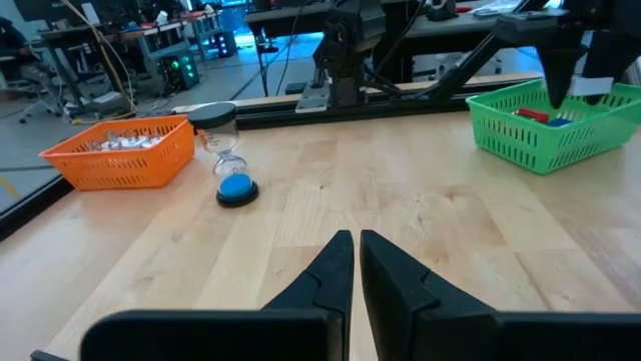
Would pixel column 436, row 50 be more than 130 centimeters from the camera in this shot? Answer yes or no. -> No
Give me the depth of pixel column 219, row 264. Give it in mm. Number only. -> 267
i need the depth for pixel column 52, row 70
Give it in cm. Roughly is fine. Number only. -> 353
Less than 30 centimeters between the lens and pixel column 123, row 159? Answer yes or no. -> No
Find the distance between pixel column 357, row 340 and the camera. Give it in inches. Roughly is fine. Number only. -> 8
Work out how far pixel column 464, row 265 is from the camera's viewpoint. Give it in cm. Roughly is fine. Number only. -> 24
